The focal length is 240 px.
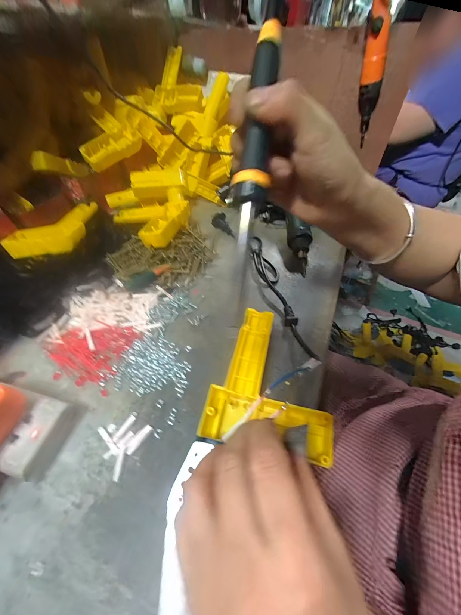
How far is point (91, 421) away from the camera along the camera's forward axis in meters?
0.245

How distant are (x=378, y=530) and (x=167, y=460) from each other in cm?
22.3

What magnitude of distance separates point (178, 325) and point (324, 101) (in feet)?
2.460

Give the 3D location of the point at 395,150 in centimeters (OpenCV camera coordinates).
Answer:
(60.0, -57.3, 86.9)

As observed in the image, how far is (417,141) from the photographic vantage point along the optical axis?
85.0 cm

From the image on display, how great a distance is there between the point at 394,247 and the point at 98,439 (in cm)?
35.5

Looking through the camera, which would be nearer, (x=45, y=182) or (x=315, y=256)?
(x=315, y=256)

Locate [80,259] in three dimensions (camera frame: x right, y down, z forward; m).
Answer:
(-0.251, -0.081, 0.397)

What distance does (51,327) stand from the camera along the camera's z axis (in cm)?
31.3

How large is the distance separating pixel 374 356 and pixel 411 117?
89.0cm

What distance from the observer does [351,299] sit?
146.6cm

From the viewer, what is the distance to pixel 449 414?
21.1 cm

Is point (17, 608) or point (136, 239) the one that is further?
point (136, 239)

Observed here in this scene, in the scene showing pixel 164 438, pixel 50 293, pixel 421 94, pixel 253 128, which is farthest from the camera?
pixel 421 94

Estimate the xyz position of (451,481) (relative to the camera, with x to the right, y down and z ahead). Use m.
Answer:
(0.162, 0.128, 0.175)

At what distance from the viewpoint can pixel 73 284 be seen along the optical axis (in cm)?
37.1

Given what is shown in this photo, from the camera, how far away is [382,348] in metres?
1.096

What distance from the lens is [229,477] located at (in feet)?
0.383

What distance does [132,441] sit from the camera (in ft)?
0.746

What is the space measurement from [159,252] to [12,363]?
0.791 ft

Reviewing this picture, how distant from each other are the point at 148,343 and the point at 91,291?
138 mm

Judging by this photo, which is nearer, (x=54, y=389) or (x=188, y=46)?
(x=54, y=389)

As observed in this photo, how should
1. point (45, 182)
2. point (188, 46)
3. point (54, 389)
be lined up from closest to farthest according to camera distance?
point (54, 389) < point (45, 182) < point (188, 46)
